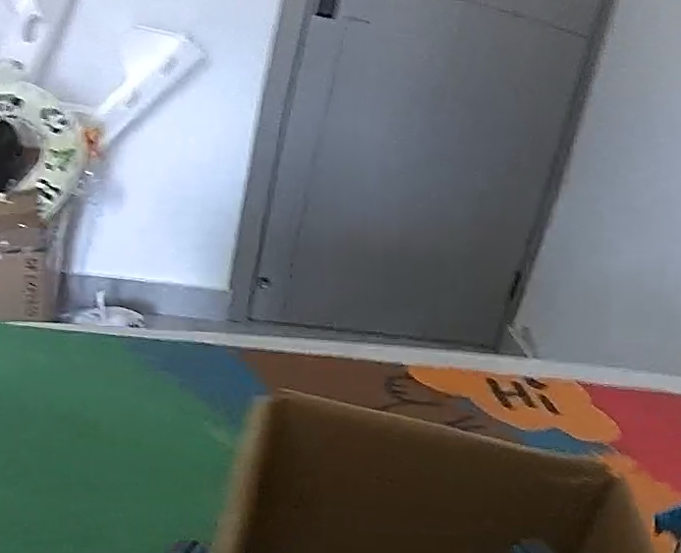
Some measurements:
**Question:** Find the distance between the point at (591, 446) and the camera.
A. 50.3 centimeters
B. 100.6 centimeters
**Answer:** A

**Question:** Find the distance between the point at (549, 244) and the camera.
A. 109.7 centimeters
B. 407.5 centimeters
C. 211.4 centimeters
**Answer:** C

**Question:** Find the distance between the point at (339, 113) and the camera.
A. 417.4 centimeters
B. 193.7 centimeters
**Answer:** B

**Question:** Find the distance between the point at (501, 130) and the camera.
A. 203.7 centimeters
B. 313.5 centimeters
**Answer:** A

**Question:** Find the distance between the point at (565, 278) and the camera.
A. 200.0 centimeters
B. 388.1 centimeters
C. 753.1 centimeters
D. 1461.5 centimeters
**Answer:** A

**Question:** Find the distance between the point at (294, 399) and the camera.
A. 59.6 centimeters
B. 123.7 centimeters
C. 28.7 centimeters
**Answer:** C

